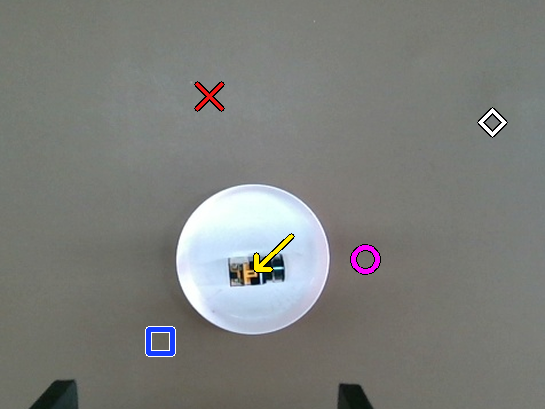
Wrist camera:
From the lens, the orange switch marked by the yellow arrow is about 51.8 centimetres away.
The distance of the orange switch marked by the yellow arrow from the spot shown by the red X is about 21.2 centimetres.
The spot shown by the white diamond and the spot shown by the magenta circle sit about 22.7 centimetres from each other.
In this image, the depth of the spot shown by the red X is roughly 53.1 centimetres.
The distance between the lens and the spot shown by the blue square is 54.7 centimetres.
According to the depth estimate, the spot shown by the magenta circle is 56.3 centimetres from the camera.
